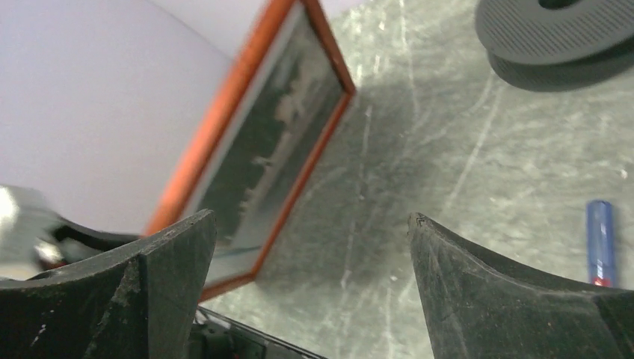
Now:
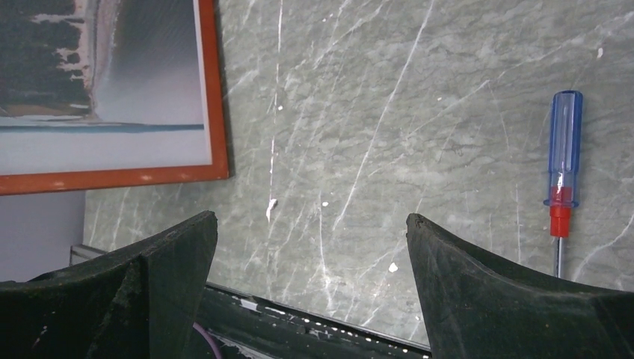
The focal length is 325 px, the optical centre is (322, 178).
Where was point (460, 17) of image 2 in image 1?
[508, 140]
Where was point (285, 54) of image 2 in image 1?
[368, 157]
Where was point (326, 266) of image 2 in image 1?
[391, 334]
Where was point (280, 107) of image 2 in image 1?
[362, 197]
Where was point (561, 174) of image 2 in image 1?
[599, 268]
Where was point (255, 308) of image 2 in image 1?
out of view
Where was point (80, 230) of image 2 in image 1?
hidden
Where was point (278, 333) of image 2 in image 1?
out of view
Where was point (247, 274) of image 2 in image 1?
[318, 336]
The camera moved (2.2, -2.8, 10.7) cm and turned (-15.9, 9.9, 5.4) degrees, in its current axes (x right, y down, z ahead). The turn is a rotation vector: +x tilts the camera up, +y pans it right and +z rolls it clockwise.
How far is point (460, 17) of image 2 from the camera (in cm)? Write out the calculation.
Match in image 1: (508, 140)
Lens distortion: small
Corrected for the turn = (508, 140) rotated by (15.9, -9.9, -5.4) degrees = (442, 35)
Parallax in x = 442 - 460 = -18 px
Pixels from centre = 442 - 322 = 120 px
Depth = (focal length · move right - pixels from centre · move ahead) / parallax = (325 · 2.2 - 120 · 10.7) / (-18) = (715 - 1284) / (-18) = -569 / (-18) = 31.6 cm
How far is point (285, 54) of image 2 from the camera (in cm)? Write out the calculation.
Match in image 1: (368, 157)
Lens distortion: small
Corrected for the turn = (368, 157) rotated by (15.9, -9.9, -5.4) degrees = (306, 61)
Parallax in x = 306 - 285 = 21 px
Pixels from centre = 306 - 322 = -16 px
Depth = (focal length · move right - pixels from centre · move ahead) / parallax = (325 · 2.2 - (-16) · 10.7) / 21 = (715 - (-171.2)) / 21 = 886.2 / 21 = 42.2 cm
